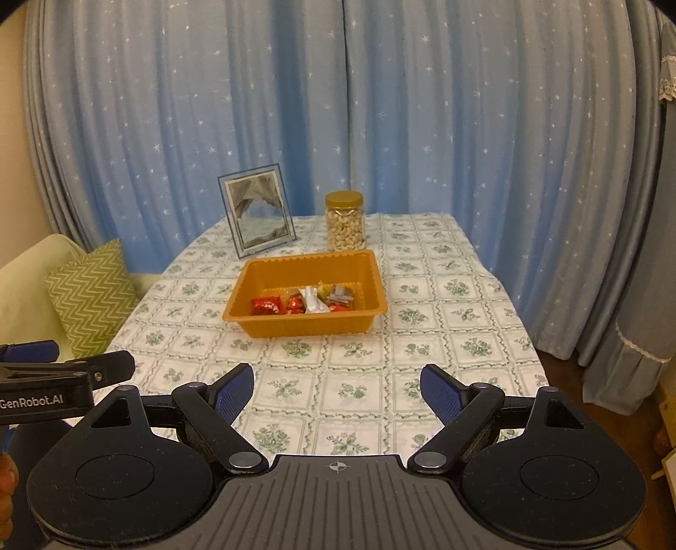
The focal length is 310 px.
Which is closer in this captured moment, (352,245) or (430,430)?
(430,430)

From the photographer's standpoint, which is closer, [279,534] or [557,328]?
[279,534]

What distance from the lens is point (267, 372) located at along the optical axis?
47.7 centimetres

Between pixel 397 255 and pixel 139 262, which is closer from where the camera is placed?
pixel 397 255

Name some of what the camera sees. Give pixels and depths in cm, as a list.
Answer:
- orange tray (309, 326): 51.9 cm

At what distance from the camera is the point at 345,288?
0.611 metres

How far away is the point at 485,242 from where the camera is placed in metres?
1.104

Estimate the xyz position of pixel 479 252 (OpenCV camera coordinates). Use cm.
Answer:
(55.4, -15.4, 113.3)

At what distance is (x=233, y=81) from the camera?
2.698ft

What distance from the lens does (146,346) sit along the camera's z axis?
0.535m

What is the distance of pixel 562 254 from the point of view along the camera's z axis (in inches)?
43.42

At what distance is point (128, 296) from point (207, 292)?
0.613m

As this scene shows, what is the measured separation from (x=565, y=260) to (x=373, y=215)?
89.4 centimetres

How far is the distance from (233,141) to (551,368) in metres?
1.718

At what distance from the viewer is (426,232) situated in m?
0.858

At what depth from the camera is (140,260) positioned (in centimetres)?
125.6

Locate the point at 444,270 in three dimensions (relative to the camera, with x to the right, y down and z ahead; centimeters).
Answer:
(24.0, -4.9, 67.5)

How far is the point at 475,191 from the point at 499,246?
0.815 ft
